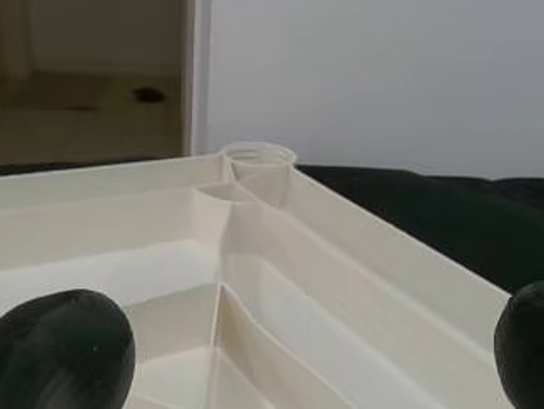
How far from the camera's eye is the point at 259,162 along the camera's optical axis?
498 millimetres

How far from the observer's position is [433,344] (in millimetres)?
302

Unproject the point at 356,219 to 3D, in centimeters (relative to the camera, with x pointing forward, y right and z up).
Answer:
(41.7, 5.1, -1.0)

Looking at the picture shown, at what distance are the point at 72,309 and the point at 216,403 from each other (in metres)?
0.19

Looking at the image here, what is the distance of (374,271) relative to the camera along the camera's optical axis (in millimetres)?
392

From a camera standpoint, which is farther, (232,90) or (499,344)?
(232,90)

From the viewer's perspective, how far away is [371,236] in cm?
40.2

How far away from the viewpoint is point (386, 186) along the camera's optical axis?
526mm

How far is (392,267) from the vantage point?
382 millimetres

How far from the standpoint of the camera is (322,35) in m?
0.49

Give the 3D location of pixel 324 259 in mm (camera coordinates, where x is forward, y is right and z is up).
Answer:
(366, 28, -30)

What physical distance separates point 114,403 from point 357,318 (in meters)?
0.25

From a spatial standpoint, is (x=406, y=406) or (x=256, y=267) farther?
(x=256, y=267)

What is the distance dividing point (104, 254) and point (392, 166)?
23.8 centimetres

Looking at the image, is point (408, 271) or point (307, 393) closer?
point (307, 393)

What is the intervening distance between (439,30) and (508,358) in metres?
0.44

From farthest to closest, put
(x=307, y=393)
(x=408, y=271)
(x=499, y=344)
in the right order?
1. (x=408, y=271)
2. (x=307, y=393)
3. (x=499, y=344)

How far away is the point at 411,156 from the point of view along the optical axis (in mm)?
526

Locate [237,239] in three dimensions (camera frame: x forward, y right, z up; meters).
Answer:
(0.403, -0.021, -0.021)

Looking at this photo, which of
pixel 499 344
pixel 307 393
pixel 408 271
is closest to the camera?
pixel 499 344

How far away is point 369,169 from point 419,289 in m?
0.19

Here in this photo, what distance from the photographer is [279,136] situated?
1.645ft

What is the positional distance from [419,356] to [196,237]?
6.94 inches
